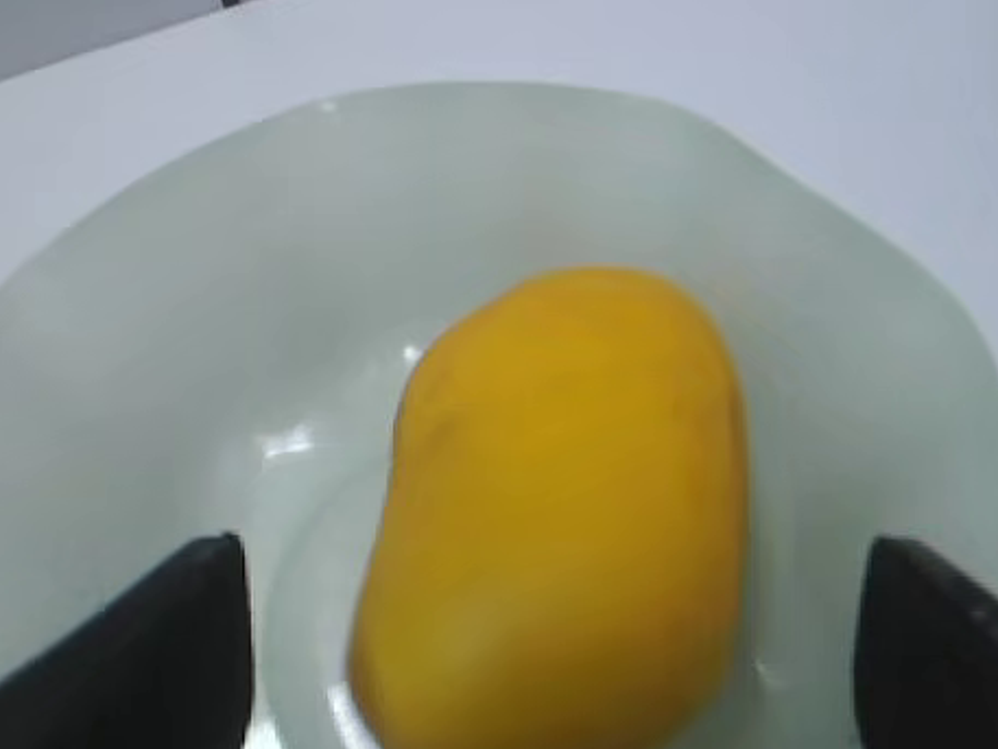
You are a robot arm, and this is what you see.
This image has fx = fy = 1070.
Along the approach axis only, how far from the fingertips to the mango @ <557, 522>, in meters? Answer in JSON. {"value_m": 0.056}
